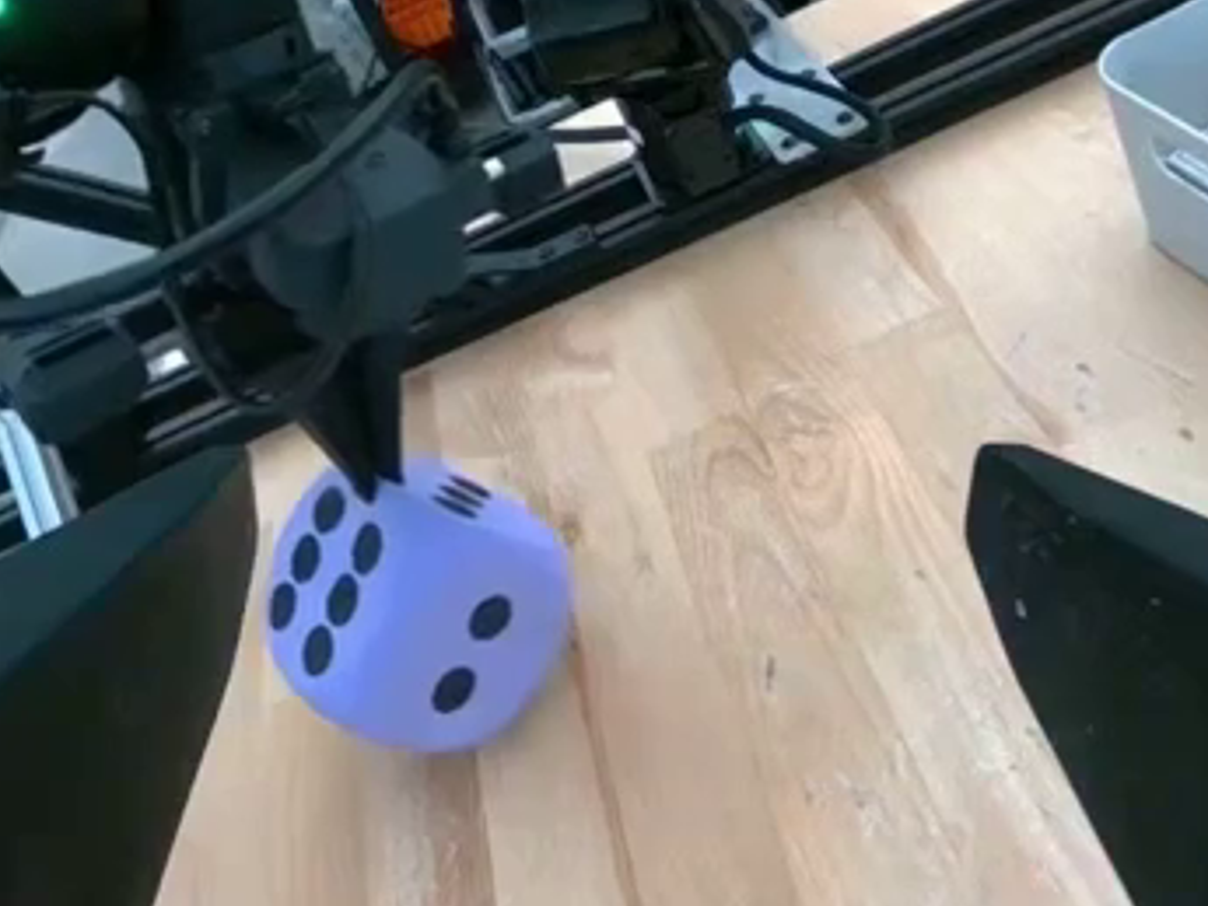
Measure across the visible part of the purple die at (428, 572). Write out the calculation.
Real size ≈ 8.7 cm
Edge pixels: (353, 732), (471, 485)
Size in pixels = √((471 - 353)² + (732 - 485)²) = 274 px
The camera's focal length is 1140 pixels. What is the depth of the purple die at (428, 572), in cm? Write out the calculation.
Depth = focal length · real size / size in pixels = 1140 · 8.7 / 274 = 36.2 cm
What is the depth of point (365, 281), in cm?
28.7
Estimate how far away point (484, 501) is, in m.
0.386
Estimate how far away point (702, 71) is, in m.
0.544
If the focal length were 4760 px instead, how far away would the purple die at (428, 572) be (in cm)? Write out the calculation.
Depth = focal length · real size / size in pixels = 4760 · 8.7 / 274 = 151.1 cm
